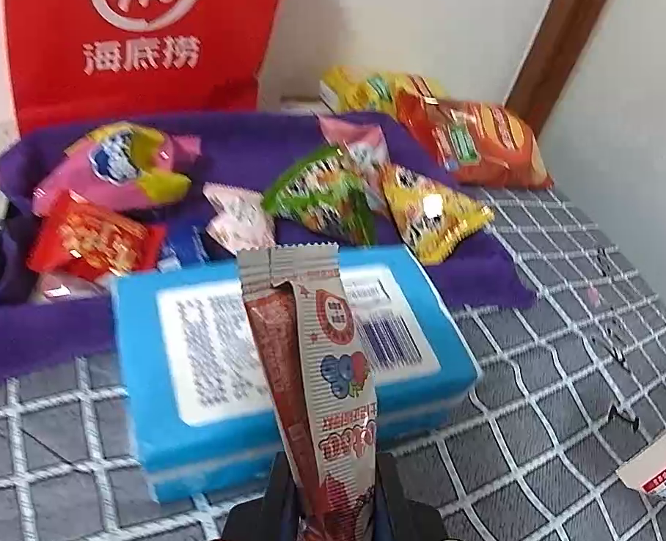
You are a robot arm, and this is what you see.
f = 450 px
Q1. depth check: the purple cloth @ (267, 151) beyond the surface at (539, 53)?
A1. nope

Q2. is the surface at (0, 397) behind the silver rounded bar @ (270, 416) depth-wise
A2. no silver rounded bar in view

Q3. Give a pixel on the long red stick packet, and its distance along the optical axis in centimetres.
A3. (322, 429), 8.9 cm

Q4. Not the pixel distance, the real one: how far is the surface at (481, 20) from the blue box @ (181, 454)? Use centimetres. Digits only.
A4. 65.3

